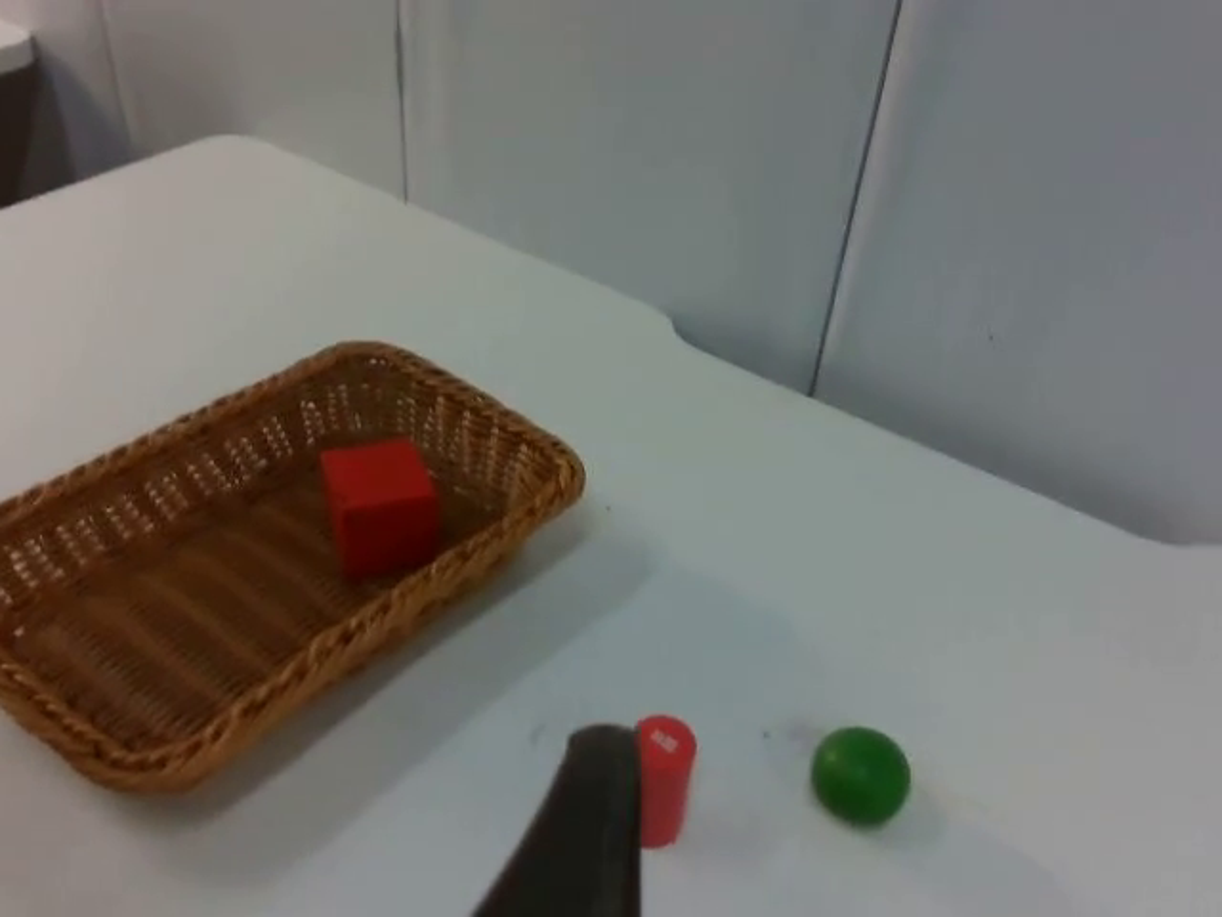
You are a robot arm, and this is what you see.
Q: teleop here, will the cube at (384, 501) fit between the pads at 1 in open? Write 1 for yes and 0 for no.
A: 0
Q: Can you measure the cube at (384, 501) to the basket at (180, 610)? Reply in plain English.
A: That's roughly 4.6 in.
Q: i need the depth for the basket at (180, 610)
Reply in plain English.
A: 23.4 in from the camera.
